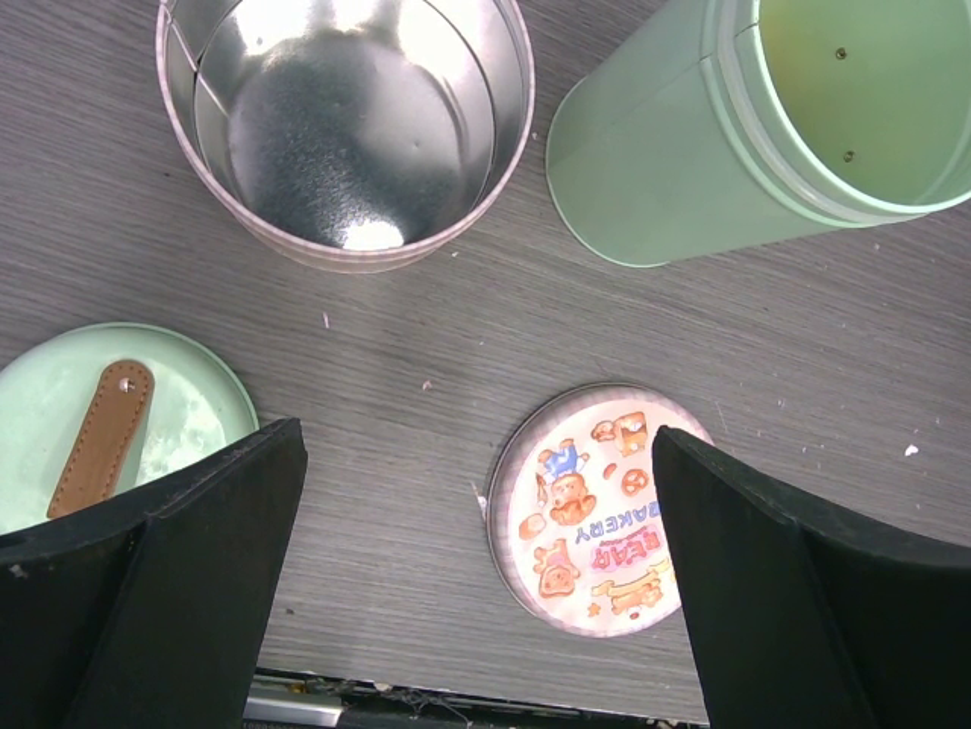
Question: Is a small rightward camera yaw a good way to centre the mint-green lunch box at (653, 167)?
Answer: Yes

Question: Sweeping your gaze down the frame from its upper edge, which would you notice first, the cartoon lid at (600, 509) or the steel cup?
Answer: The steel cup

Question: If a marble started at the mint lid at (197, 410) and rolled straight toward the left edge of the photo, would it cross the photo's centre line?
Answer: No

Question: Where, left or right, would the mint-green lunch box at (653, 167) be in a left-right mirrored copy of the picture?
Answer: Left

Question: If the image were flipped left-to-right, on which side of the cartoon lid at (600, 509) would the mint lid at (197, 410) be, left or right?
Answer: Right

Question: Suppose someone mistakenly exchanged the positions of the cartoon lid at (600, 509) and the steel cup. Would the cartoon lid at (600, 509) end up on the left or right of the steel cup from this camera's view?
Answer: Left

